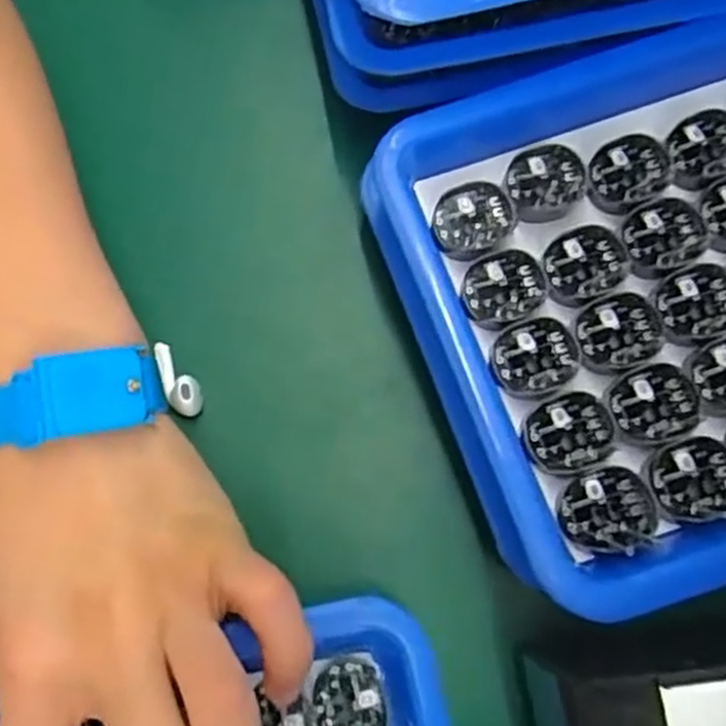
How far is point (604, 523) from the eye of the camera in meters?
0.253

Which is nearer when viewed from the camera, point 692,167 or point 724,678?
point 724,678

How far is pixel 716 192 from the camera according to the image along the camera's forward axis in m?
0.279

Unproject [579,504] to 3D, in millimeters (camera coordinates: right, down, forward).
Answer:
(66, 42, 252)

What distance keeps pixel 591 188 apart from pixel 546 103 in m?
0.035

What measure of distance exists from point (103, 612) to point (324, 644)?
82 millimetres

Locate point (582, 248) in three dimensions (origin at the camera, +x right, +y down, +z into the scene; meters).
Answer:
(0.075, -0.041, 0.274)

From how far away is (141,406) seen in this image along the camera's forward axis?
253 millimetres

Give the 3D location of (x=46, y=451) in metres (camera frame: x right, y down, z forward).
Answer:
(-0.104, 0.028, 0.246)

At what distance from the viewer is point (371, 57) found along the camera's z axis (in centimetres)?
27.8

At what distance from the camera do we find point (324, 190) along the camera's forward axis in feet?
1.074

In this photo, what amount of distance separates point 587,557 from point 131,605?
139 mm

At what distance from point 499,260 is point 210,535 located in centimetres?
13.6

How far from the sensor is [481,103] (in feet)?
0.894

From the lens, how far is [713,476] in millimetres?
258

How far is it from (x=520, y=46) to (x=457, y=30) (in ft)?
0.078

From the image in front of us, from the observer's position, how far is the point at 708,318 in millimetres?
271

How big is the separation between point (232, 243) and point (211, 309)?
0.033 meters

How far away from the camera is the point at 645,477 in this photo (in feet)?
0.842
